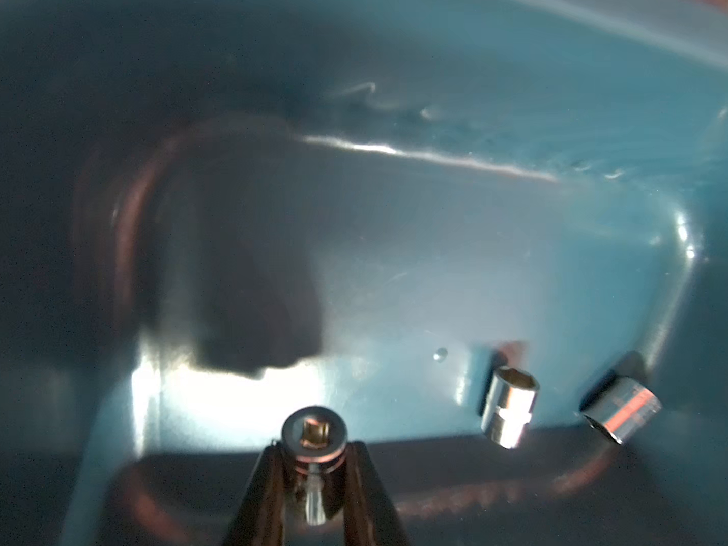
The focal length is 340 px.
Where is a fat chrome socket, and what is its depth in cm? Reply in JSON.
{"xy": [509, 402], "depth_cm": 12.8}
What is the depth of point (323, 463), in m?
0.079
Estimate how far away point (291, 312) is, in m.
0.109
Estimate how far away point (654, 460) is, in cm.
15.5
